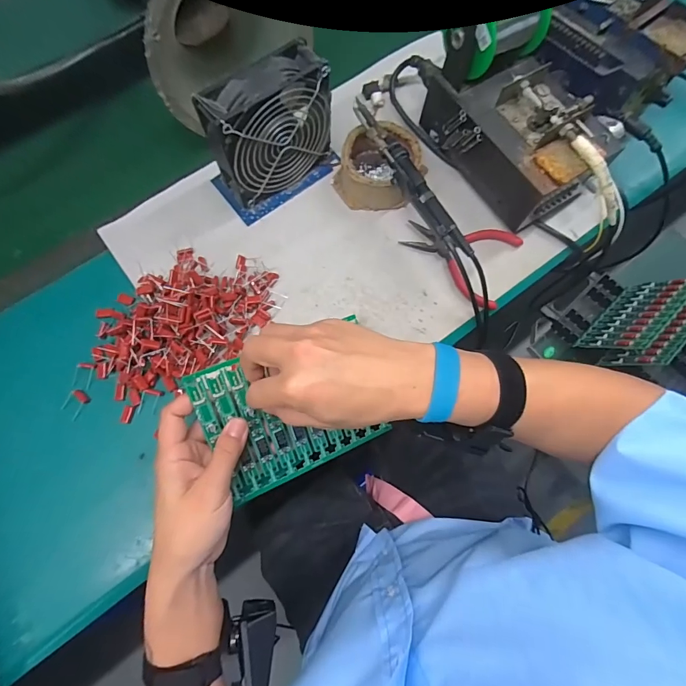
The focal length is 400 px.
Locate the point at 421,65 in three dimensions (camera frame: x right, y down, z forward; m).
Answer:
(0.088, -0.311, 0.449)

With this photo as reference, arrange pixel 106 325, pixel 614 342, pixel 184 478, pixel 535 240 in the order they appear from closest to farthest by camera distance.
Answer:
1. pixel 184 478
2. pixel 106 325
3. pixel 535 240
4. pixel 614 342

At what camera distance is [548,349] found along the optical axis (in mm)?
699

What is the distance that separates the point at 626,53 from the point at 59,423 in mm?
664

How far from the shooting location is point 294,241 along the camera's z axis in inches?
17.48

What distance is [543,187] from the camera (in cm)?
38.3

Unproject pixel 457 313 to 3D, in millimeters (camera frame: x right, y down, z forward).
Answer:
(121, -31, 422)

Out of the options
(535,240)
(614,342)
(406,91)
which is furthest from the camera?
(614,342)

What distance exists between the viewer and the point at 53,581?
35.1cm

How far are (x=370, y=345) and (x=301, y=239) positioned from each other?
207 millimetres

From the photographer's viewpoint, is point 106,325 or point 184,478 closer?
point 184,478

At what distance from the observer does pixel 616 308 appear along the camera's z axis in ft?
2.194

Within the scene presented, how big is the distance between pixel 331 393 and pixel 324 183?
286 mm

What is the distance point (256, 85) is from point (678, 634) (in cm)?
45.6

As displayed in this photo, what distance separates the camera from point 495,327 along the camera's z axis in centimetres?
57.2

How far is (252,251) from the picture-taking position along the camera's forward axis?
1.432ft

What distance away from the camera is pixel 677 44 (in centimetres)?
39.8

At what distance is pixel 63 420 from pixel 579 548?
44.3cm

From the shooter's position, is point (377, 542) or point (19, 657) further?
point (377, 542)

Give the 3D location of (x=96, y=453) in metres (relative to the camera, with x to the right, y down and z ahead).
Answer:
(-0.231, 0.104, 0.377)

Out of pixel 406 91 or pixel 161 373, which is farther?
pixel 406 91

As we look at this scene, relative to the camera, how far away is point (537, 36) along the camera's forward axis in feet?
1.292

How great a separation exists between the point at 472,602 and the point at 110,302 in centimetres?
41.5
